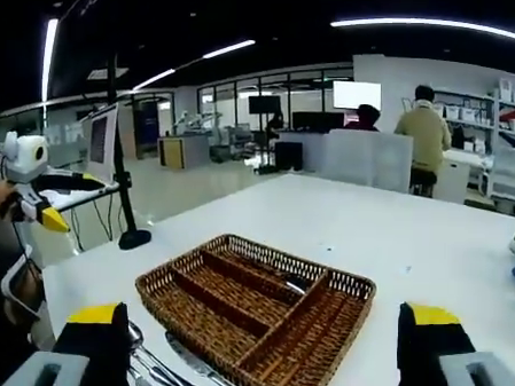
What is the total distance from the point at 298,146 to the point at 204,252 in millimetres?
4219

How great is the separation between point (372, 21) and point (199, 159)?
4.32 meters

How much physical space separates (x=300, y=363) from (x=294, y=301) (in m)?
0.12

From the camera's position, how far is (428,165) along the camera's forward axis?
1822 millimetres

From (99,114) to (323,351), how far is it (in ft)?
3.11

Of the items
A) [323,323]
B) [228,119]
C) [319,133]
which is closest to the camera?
[323,323]

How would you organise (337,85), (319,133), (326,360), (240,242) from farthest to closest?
(319,133), (337,85), (240,242), (326,360)

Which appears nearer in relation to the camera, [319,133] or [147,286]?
[147,286]

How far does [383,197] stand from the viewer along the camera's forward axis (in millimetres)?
904

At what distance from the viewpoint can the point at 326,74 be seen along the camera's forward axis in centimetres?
494.3

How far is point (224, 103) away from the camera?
18.867 ft

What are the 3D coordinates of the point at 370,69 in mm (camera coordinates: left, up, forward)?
(-2369, 2631, 4227)

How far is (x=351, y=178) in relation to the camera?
1.15 m

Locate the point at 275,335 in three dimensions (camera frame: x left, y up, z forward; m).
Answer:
(-0.025, -0.195, 0.291)

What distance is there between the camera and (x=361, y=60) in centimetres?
428.5

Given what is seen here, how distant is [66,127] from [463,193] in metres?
7.50

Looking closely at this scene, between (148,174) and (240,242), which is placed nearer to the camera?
(240,242)

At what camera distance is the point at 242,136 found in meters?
5.49

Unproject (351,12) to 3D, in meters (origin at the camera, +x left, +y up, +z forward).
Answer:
(-1.454, 2.835, 2.806)

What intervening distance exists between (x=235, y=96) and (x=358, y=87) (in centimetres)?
348.8

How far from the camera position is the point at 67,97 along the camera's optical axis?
4512mm

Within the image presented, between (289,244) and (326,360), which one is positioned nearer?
(326,360)

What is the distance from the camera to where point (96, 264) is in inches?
19.81
